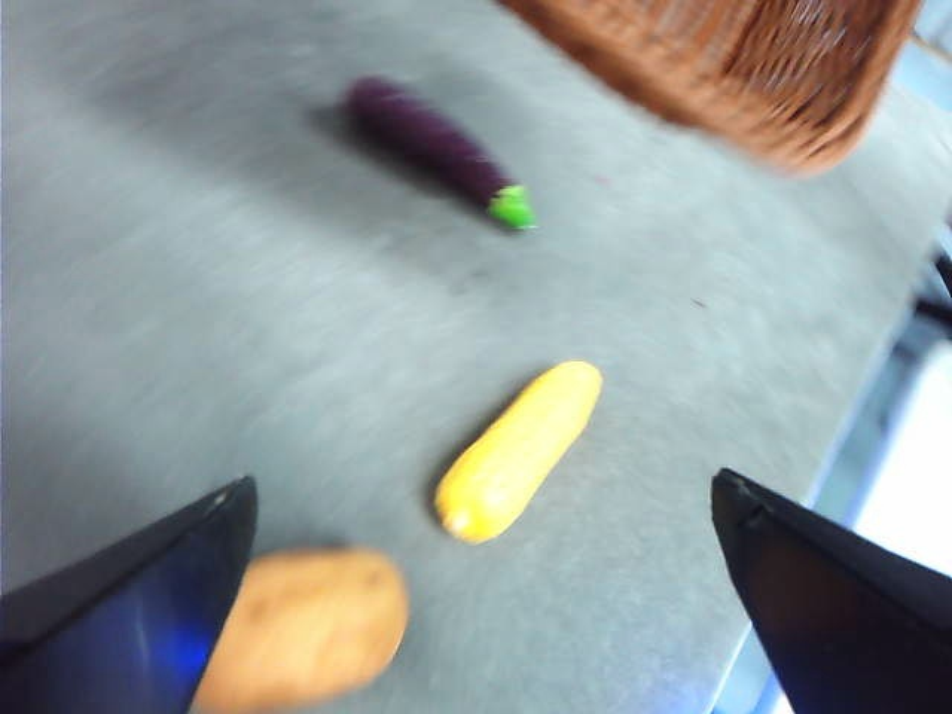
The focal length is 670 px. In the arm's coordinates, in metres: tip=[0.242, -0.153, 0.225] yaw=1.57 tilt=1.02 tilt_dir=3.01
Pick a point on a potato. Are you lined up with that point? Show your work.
Potato: at (316, 625)
Going straight down, the gripper lands at: (388, 708)
Offset right in the picture ~ -0.034 m
Offset up in the picture ~ 0.017 m
Picture right, in the arm's axes = (cos(yaw), sin(yaw)) = (cos(1.57), sin(1.57)) = (0.001, 1.000)
Picture up, in the arm's axes = (-sin(yaw), cos(yaw)) = (-1.000, 0.001)
Move = offset right * picture right + offset up * picture up = -0.034 * (0.001, 1.000) + 0.017 * (-1.000, 0.001) = (-0.017, -0.034) m
Goal = tip + move = (0.242, -0.153) + (-0.017, -0.034) = (0.225, -0.187) m
Length of the move = sqrt((-0.017)**2 + (-0.034)**2) = 0.038 m
Lined up (within 0.02 m)? 0.038 >= 0.02, so no
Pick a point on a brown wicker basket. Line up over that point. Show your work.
Brown wicker basket: at (781, 78)
Going straight down, the gripper lands at: (388, 708)
Offset right in the picture ~ 0.149 m
Offset up in the picture ~ 0.239 m
Picture right, in the arm's axes = (cos(yaw), sin(yaw)) = (cos(1.57), sin(1.57)) = (0.001, 1.000)
Picture up, in the arm's axes = (-sin(yaw), cos(yaw)) = (-1.000, 0.001)
Move = offset right * picture right + offset up * picture up = 0.149 * (0.001, 1.000) + 0.239 * (-1.000, 0.001) = (-0.239, 0.149) m
Goal = tip + move = (0.242, -0.153) + (-0.239, 0.149) = (0.003, -0.004) m
Length of the move = sqrt((-0.239)**2 + 0.149**2) = 0.282 m
Lined up already (within 0.02 m)? 0.282 >= 0.02, so no
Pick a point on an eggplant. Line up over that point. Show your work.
Eggplant: at (384, 110)
Going straight down, the gripper lands at: (388, 708)
Offset right in the picture ~ -0.037 m
Offset up in the picture ~ 0.380 m
Picture right, in the arm's axes = (cos(yaw), sin(yaw)) = (cos(1.57), sin(1.57)) = (0.001, 1.000)
Picture up, in the arm's axes = (-sin(yaw), cos(yaw)) = (-1.000, 0.001)
Move = offset right * picture right + offset up * picture up = -0.037 * (0.001, 1.000) + 0.380 * (-1.000, 0.001) = (-0.380, -0.037) m
Goal = tip + move = (0.242, -0.153) + (-0.380, -0.037) = (-0.138, -0.190) m
Length of the move = sqrt((-0.380)**2 + (-0.037)**2) = 0.382 m
Lined up already (within 0.02 m)? 0.382 >= 0.02, so no
